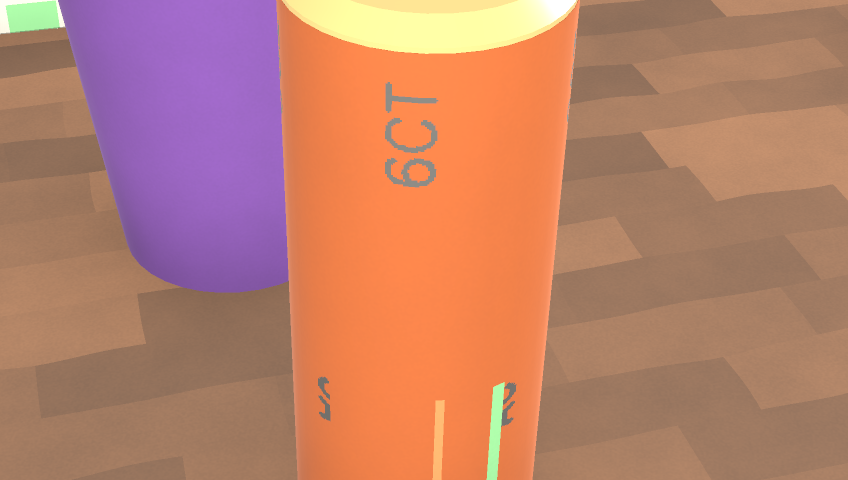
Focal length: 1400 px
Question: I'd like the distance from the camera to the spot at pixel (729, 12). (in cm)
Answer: 51.5

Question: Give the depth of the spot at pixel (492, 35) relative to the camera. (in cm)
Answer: 22.5

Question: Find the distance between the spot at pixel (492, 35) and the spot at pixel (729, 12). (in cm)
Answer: 31.1

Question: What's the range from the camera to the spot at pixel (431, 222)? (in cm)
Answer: 24.3

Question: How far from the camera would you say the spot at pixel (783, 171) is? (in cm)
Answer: 43.1

